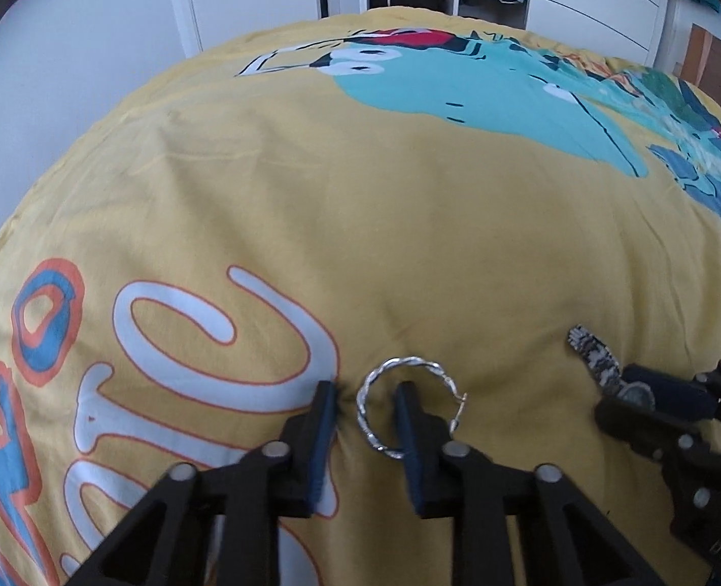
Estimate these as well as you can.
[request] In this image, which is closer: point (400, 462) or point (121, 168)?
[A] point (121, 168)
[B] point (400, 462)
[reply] [B] point (400, 462)
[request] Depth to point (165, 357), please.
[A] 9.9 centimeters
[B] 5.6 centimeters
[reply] [A] 9.9 centimeters
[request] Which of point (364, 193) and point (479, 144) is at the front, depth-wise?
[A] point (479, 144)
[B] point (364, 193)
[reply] [B] point (364, 193)
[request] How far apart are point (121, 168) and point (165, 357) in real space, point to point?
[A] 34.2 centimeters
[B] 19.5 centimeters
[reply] [B] 19.5 centimeters
